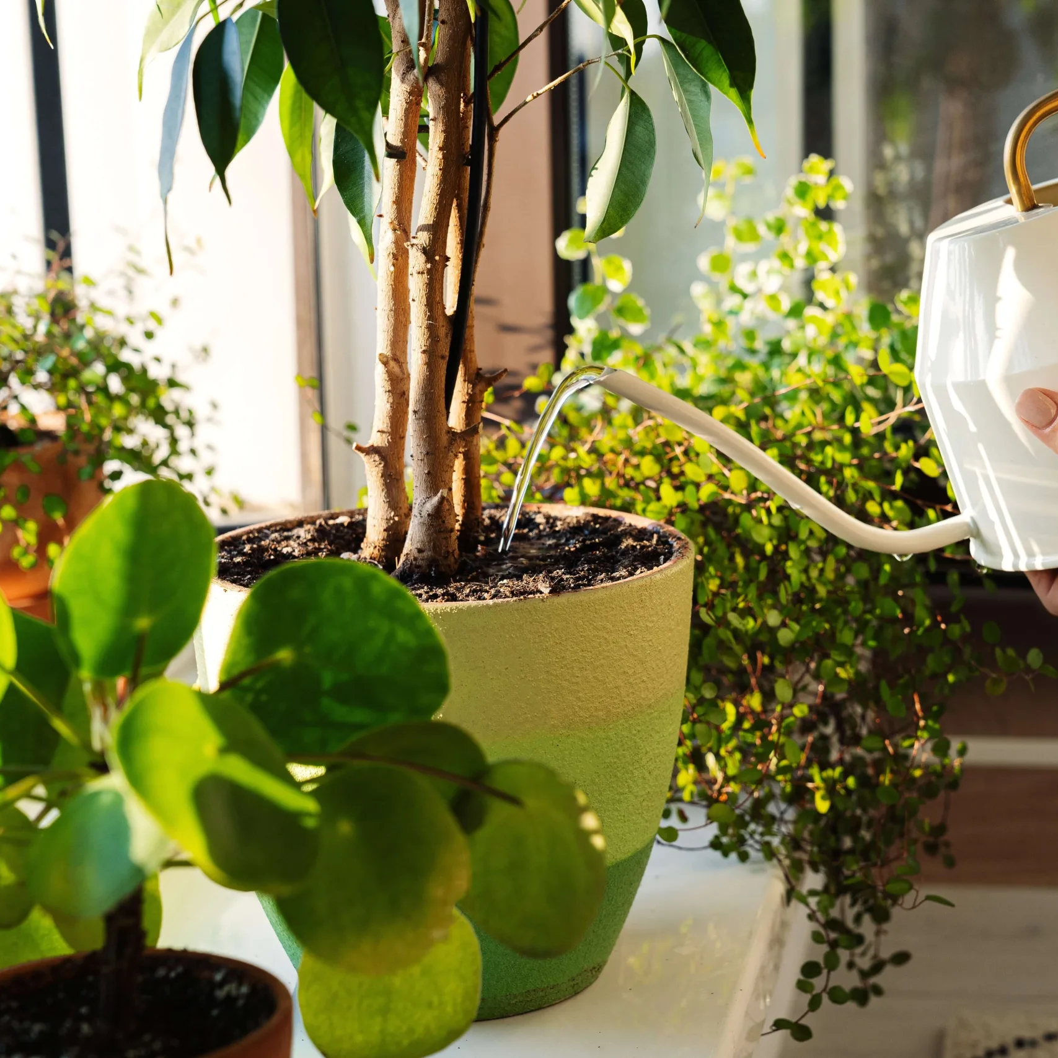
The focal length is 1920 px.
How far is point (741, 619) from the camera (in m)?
1.029
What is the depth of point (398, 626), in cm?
59.6
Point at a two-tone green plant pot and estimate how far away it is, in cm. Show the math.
Location: (559, 719)
Edge pixels: (545, 505), (606, 962)
Size in pixels = √((606 − 545)² + (962 − 505)²) = 461 px
Real size ≈ 19.1 cm
Depth = focal length × real size / size in pixels = 1920 × 19.1 / 461 = 79.5 cm
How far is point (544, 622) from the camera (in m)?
0.772
